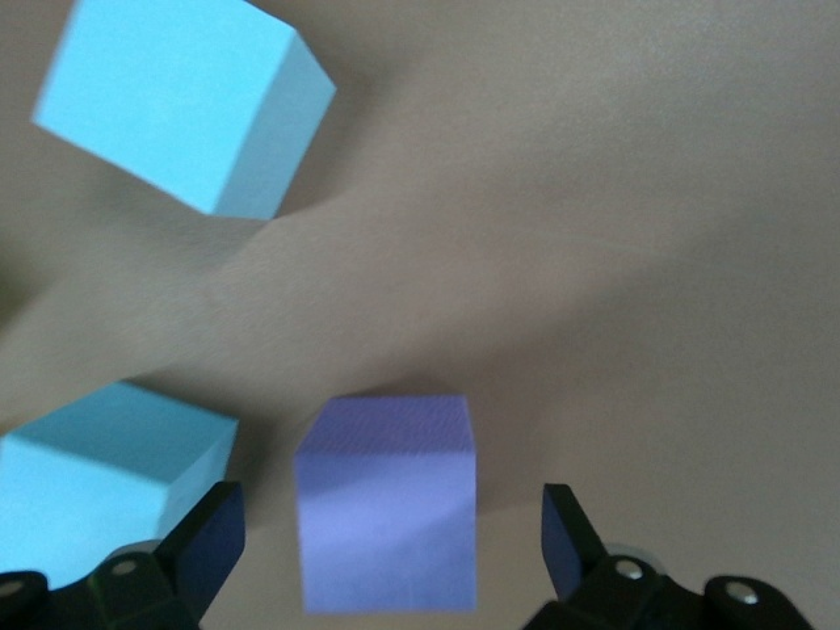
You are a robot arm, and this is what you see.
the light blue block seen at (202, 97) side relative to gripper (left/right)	left
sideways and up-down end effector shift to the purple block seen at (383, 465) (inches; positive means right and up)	(-0.1, 0.6)
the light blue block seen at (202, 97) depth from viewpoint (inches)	5.9
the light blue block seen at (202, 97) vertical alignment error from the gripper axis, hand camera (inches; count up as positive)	5.1
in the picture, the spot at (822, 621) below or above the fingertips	below
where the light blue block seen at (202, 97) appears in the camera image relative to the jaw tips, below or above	above
